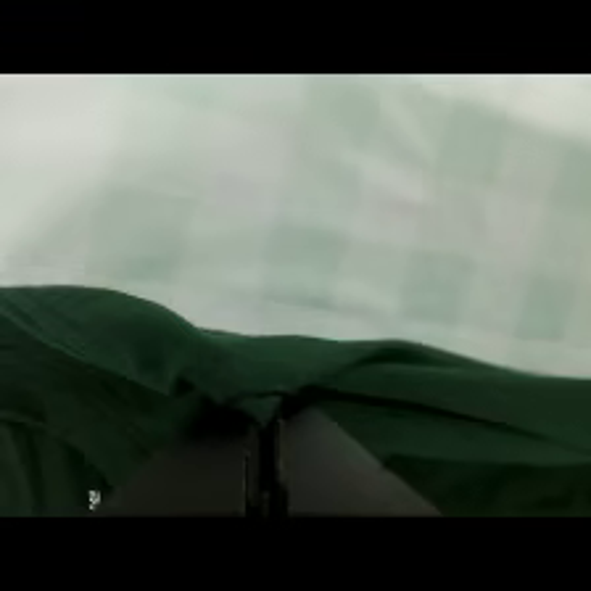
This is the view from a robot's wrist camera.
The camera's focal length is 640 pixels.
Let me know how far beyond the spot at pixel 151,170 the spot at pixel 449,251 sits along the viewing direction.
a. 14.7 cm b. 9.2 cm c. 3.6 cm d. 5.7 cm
d.
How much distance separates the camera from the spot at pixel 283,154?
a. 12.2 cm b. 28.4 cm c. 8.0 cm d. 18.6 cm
b.
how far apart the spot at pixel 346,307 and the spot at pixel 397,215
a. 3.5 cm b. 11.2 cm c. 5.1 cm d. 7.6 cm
c.
